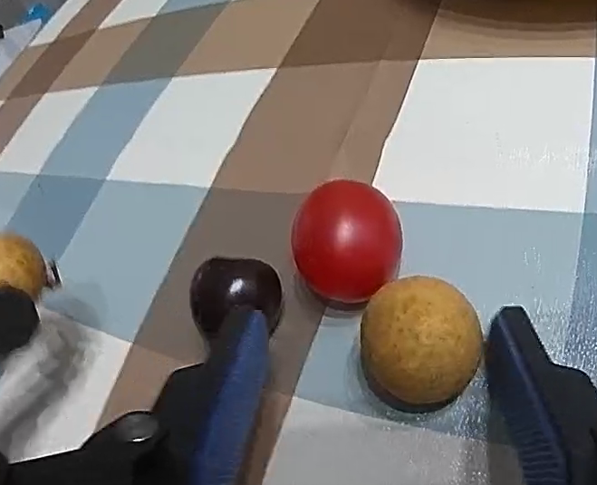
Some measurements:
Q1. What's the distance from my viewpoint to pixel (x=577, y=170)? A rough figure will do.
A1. 14 centimeters

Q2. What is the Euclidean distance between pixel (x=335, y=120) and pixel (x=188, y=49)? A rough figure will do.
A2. 12 centimeters

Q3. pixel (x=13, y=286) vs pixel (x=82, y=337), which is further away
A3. pixel (x=82, y=337)

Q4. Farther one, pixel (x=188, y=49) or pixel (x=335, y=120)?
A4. pixel (x=188, y=49)

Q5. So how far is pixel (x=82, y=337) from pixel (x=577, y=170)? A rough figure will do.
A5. 17 centimeters

